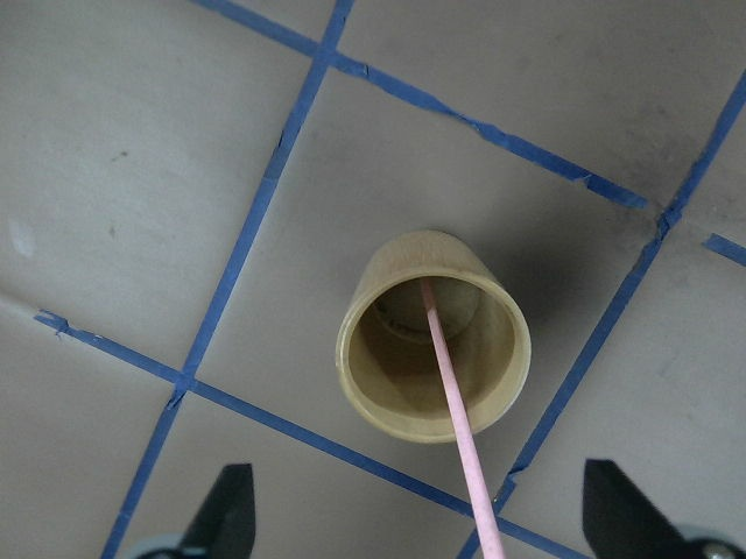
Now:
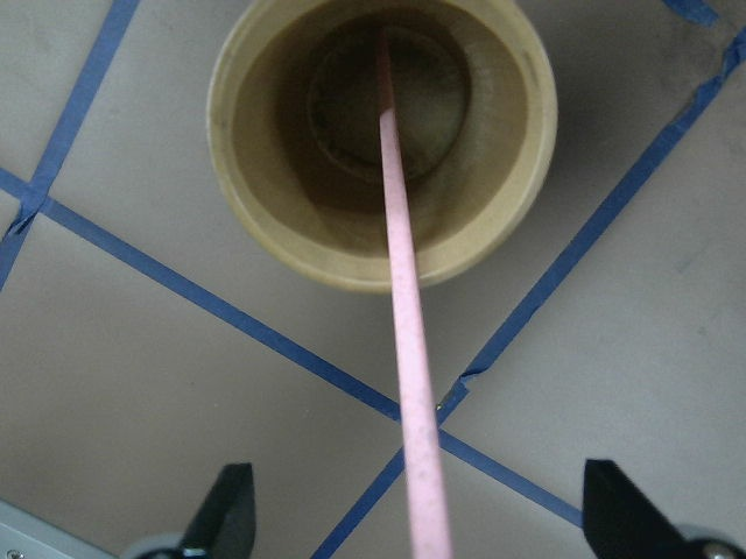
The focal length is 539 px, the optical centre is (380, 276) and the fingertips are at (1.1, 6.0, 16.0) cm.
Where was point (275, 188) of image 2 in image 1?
[369, 378]
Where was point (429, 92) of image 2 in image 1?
[454, 284]
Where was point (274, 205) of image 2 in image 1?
[372, 393]
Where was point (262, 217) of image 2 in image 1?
[369, 405]
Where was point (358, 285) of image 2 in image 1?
[432, 440]
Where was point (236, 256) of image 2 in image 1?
[328, 404]
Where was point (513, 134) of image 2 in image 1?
[509, 334]
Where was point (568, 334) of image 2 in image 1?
[585, 432]
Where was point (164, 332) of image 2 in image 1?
[281, 465]
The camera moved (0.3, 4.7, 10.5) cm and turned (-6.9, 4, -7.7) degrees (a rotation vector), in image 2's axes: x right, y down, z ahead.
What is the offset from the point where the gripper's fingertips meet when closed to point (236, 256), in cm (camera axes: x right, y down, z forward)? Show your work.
Same point in image 1: (328, 404)
Lens distortion: small
With the camera's turn undone = (328, 404) rotated by (6.9, -4, 7.7) degrees = (279, 328)
Shift in y = 328 − 256 = 72 px
Pixels from centre = 328 − 276 = 52 px
Depth = (focal length × move down − pixels from centre × move ahead) ÷ shift = (539 × 4.7 − 52 × 10.5) ÷ 72 = (2533.3 − 546) ÷ 72 = 1987.3 ÷ 72 = 27.6 cm
Right of the camera = (x − centre x) × depth ÷ focal length = (236 − 380) × 27.6 ÷ 539 = -7.4 cm
Down from the camera = (y − centre y) × depth ÷ focal length = (256 − 276) × 27.6 ÷ 539 = -1.0 cm
From the fingertips = (right, down, depth) − fingertips = (-7.4, -1.0, 27.6) − (1.1, 6.0, 16.0) = (-8.5, -7.0, 11.6) cm
Between the fingers? no
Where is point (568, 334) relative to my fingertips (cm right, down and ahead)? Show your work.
Same point in image 1: (585, 432)
Lens distortion: small
With the camera's turn undone = (585, 432) rotated by (6.9, -4, 7.7) degrees = (521, 383)
Shift in y = 383 − 334 = 49 px
Pixels from centre = 383 − 276 = 107 px
Depth = (focal length × move down − pixels from centre × move ahead) ÷ shift = (539 × 4.7 − 107 × 10.5) ÷ 49 = (2533.3 − 1123.5) ÷ 49 = 1409.8 ÷ 49 = 28.8 cm
Right of the camera = (x − centre x) × depth ÷ focal length = (568 − 380) × 28.8 ÷ 539 = 10.0 cm
Down from the camera = (y − centre y) × depth ÷ focal length = (334 − 276) × 28.8 ÷ 539 = 3.1 cm
From the fingertips = (right, down, depth) − fingertips = (10.0, 3.1, 28.8) − (1.1, 6.0, 16.0) = (8.9, -2.9, 12.8) cm
Between the fingers? no
